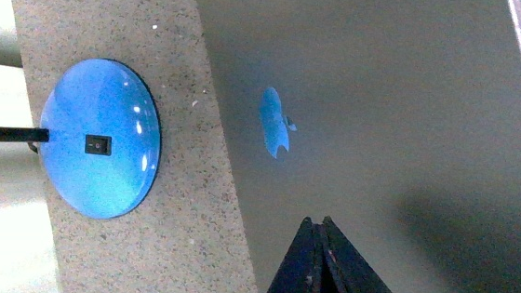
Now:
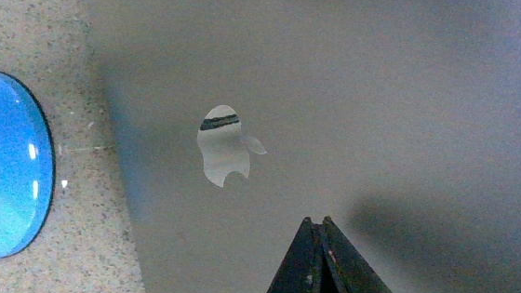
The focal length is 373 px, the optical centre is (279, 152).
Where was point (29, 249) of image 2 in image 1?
[137, 210]
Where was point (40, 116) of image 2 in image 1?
[149, 97]
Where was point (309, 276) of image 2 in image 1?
on the gripper
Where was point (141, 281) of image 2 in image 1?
[240, 235]
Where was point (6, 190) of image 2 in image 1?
[123, 158]
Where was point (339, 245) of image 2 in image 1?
on the gripper
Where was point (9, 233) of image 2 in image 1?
[124, 196]
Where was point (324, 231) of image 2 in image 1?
on the gripper
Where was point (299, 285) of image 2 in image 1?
on the gripper
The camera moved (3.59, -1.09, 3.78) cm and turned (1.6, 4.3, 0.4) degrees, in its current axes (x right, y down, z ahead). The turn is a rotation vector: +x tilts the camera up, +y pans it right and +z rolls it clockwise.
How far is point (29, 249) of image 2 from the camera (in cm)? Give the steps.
Match in image 1: (137, 210)
Lens distortion: small
Without the rotation = (137, 210) rotated by (-1.6, -4.3, -0.4) degrees = (104, 224)
Disparity in x = 104 - 29 = 75 px
Pixels from centre = 104 - 279 = -175 px
Depth = (focal length * move right - pixels from centre * move ahead) / disparity = (373 * 3.59 - (-175) * 3.78) / 75 = (1339.07 - (-661.5)) / 75 = 2000.57 / 75 = 26.7 cm
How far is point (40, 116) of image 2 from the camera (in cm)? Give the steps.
Match in image 1: (149, 97)
Lens distortion: small
Without the rotation = (149, 97) rotated by (-1.6, -4.3, -0.4) degrees = (117, 107)
Disparity in x = 117 - 40 = 77 px
Pixels from centre = 117 - 279 = -162 px
Depth = (focal length * move right - pixels from centre * move ahead) / disparity = (373 * 3.59 - (-162) * 3.78) / 77 = (1339.07 - (-612.36)) / 77 = 1951.43 / 77 = 25.3 cm
